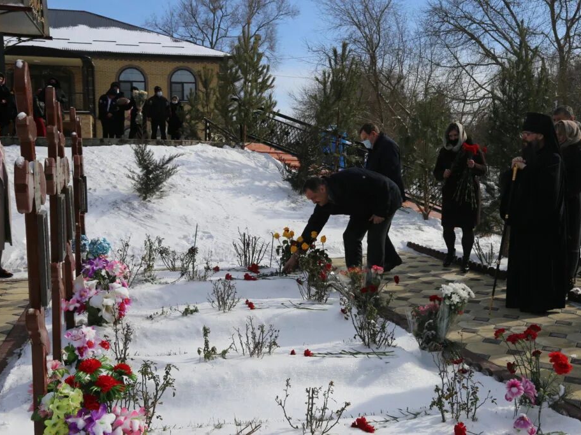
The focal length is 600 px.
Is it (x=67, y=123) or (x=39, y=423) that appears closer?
(x=39, y=423)

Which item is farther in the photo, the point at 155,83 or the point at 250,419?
the point at 155,83

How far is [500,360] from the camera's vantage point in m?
4.44

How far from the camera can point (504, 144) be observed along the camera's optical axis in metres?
8.66

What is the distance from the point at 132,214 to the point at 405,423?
7.43 metres

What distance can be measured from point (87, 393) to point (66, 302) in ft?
7.66

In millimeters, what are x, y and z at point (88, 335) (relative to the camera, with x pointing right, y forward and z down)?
(-1157, 3447, 679)

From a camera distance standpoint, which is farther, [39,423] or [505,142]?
[505,142]

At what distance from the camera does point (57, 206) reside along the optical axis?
4.14 m

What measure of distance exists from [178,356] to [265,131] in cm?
1115

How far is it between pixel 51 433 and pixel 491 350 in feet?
10.9

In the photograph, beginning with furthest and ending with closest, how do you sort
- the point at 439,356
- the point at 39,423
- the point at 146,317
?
the point at 146,317 > the point at 439,356 > the point at 39,423

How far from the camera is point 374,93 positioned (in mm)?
30106

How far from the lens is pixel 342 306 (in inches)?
213

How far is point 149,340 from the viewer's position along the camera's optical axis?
4.68m

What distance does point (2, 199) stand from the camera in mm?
6815

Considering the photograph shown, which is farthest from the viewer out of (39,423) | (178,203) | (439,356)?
(178,203)

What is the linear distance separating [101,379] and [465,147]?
580cm

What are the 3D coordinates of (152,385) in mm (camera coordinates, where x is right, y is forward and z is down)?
(-850, 3710, 1040)

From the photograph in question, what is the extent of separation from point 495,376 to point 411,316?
2.74 feet

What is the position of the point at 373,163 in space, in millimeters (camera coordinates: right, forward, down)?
(994, 7141, -650)

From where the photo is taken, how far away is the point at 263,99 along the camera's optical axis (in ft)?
48.2

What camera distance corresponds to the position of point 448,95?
25.3 metres
